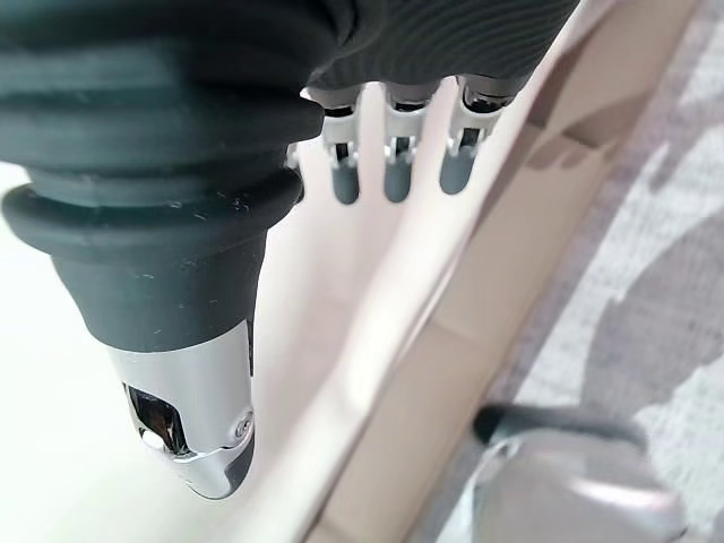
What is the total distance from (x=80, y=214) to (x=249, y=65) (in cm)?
3.0

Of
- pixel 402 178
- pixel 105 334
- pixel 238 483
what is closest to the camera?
pixel 105 334

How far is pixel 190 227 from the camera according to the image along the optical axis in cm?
5.1

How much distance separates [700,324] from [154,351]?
600 mm

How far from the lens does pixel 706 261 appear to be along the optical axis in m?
0.45

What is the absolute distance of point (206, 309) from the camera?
0.200ft

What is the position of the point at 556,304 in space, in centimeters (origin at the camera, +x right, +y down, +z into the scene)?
(29.5, 2.2, 50.1)

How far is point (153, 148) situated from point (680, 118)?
0.70 meters

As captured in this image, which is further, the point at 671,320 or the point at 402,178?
the point at 671,320

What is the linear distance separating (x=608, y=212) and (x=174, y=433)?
604mm

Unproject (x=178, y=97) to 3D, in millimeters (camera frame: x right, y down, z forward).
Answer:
(-19, -22, 42)

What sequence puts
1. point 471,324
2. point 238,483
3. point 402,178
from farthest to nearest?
point 471,324
point 402,178
point 238,483

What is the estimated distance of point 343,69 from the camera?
0.10m

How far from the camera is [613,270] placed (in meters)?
0.48

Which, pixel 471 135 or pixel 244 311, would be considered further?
pixel 471 135

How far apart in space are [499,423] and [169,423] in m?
0.52

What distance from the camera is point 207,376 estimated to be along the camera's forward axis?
68 millimetres

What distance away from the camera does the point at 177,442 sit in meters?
0.07

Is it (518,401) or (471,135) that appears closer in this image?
(471,135)

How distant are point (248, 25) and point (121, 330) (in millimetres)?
50

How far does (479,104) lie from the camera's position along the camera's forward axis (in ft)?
0.45

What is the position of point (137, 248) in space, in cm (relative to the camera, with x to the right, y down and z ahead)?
(-2.9, -0.6, 5.0)

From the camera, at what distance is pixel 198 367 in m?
0.07
